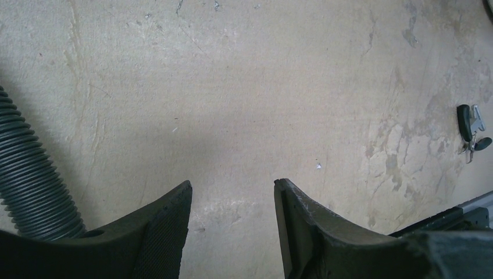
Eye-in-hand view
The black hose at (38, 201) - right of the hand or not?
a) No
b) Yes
a) No
